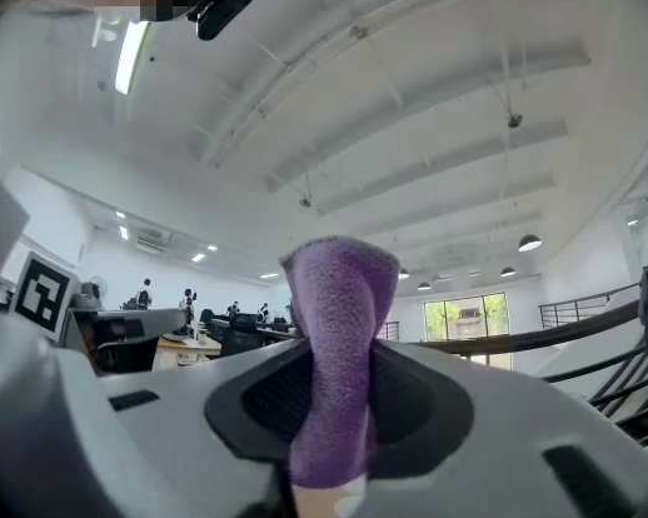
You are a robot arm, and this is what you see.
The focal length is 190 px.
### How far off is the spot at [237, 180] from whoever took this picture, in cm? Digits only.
339.1

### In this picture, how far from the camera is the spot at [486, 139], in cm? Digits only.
215.0

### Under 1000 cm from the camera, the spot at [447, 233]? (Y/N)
Y

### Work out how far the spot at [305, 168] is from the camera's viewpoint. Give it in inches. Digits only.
122.4

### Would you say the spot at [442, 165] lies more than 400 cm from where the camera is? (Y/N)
N

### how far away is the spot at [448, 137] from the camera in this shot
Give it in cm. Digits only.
230.9

